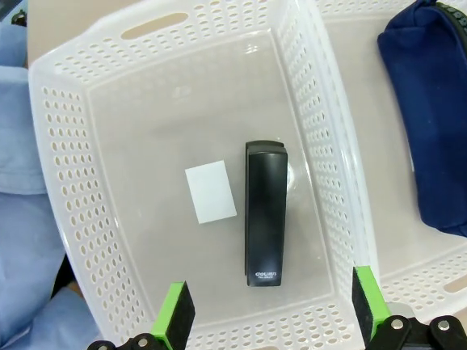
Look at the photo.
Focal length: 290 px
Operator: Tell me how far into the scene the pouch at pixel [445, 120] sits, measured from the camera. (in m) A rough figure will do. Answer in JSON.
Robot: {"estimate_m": 0.20}
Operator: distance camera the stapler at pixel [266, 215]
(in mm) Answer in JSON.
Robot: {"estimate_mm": 215}
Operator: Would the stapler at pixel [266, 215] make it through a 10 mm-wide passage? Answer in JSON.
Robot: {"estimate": false}
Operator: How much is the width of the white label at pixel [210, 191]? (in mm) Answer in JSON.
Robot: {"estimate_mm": 34}
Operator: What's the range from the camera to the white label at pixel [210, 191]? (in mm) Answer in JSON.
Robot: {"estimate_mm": 256}
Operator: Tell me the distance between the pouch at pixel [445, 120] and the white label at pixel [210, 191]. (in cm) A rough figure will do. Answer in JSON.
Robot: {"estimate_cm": 21}
